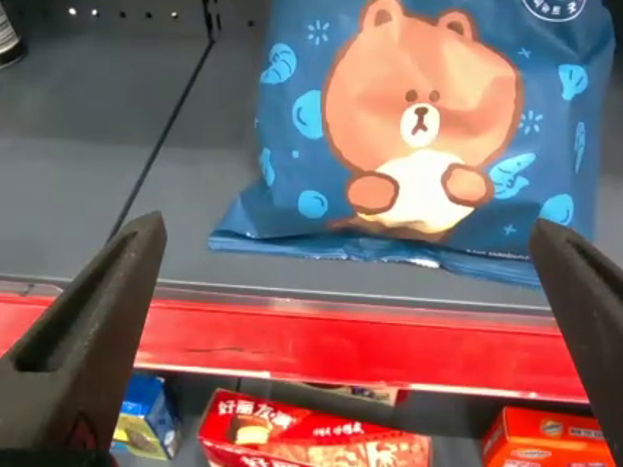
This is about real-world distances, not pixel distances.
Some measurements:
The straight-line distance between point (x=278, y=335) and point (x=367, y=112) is 4.2 inches.
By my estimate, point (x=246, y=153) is 11.6 inches from the camera.
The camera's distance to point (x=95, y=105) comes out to 13.3 inches.
